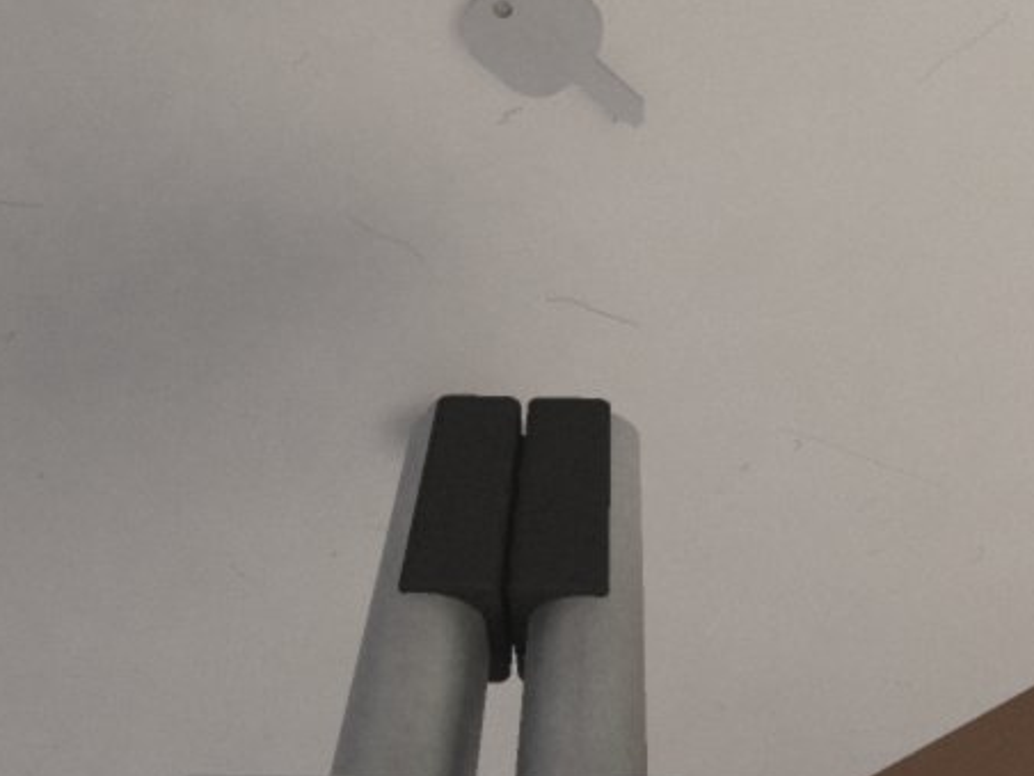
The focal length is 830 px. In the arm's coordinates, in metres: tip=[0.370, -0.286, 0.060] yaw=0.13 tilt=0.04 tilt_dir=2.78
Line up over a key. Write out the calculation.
Key: at (545, 37)
Where the gripper would land: (577, 118)
Error right in the picture ≈ -0.006 m
Error up in the picture ≈ 0.020 m
Picture right, in the arm's axes = (cos(yaw), sin(yaw)) = (cos(0.13), sin(0.13)) = (0.992, 0.130)
Picture up, in the arm's axes = (-sin(yaw), cos(yaw)) = (-0.130, 0.992)
Move = error right * picture right + error up * picture up = -0.006 * (0.992, 0.130) + 0.020 * (-0.130, 0.992) = (-0.009, 0.019) m
Goal = tip + move = (0.370, -0.286) + (-0.009, 0.019) = (0.361, -0.267) m
Distance to move = sqrt((-0.009)^2 + 0.019^2) = 0.021 m
Lined up to begin with (within 0.02 m)? 0.021 >= 0.02, so no
